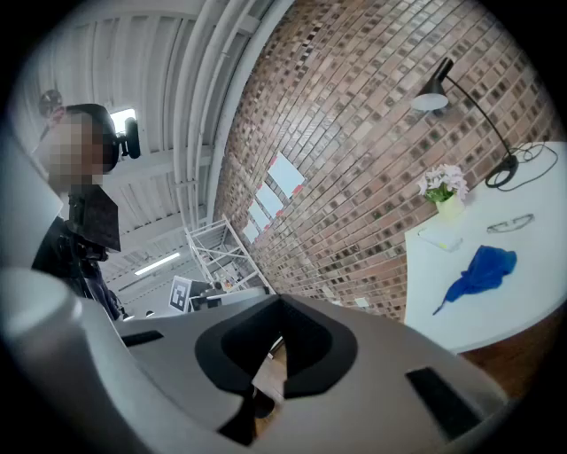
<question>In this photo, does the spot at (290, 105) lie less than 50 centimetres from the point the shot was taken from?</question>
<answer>no</answer>
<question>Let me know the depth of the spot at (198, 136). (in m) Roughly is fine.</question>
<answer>1.18 metres</answer>
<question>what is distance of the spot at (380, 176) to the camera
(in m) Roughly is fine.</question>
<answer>0.54 metres</answer>
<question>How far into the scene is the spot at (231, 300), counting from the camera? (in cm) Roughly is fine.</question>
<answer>19 centimetres</answer>
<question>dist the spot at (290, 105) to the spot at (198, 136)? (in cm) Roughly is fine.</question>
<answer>113 centimetres</answer>
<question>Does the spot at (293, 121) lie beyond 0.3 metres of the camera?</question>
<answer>yes</answer>
